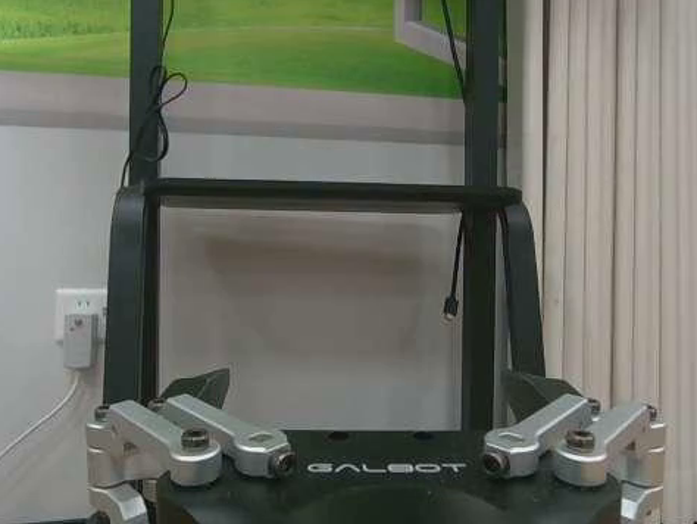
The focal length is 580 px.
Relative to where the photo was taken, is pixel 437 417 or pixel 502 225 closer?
pixel 502 225

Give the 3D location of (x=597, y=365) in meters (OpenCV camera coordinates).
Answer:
(0.416, 0.173, 0.969)

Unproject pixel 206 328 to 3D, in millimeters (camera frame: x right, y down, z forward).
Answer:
(-238, 112, 965)

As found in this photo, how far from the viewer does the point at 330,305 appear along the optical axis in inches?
39.86

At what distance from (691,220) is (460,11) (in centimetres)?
54.7

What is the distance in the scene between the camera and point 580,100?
3.112ft

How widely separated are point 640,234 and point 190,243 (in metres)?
0.757

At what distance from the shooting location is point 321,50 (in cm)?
98.6

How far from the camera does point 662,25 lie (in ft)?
3.202

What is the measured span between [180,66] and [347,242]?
1.329ft

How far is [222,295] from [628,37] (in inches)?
31.92

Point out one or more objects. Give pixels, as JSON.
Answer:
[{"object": "black stand", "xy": [147, 261]}]

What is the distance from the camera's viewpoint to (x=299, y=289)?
0.998m

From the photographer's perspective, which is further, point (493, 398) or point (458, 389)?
point (458, 389)

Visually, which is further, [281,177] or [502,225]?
[281,177]

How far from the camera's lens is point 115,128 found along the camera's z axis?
0.915m

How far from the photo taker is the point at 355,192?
706mm

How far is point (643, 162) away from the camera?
976mm
